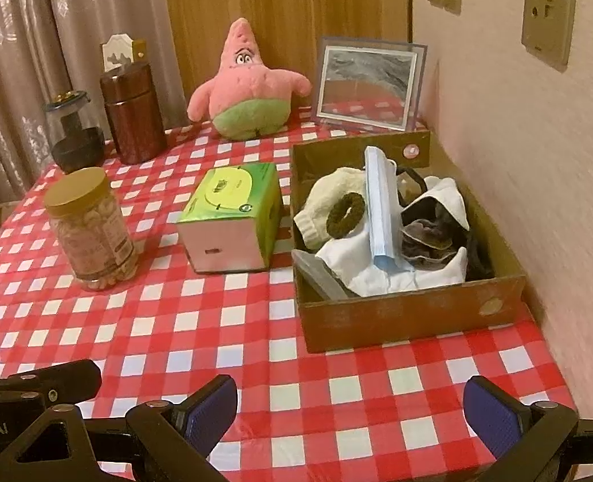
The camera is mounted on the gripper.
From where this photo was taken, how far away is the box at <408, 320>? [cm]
Roughly 38.4 cm.
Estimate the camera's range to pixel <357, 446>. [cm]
Roughly 32.2 cm.
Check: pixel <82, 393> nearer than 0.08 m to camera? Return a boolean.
False
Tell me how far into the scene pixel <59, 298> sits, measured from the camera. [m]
Roughly 0.543 m.
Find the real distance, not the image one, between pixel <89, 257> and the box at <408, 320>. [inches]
Roughly 15.8 in.
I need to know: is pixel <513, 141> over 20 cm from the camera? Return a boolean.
True
